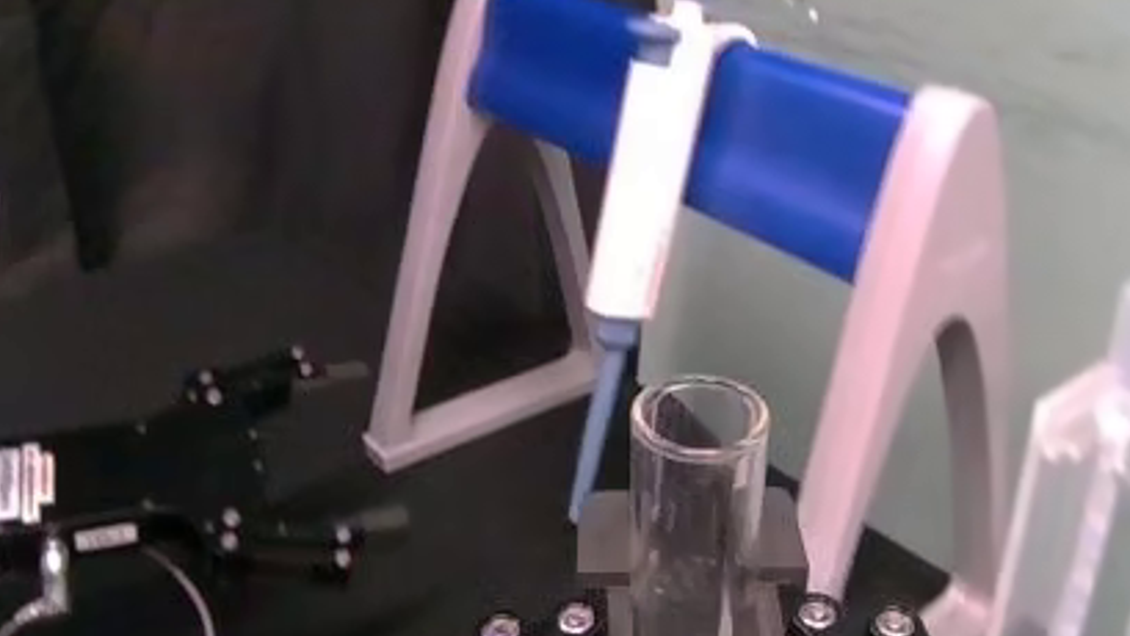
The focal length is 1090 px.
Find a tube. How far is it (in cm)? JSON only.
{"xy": [700, 429], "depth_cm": 14.6}
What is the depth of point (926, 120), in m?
0.357
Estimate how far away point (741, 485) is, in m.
0.138
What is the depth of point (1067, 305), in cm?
78.6
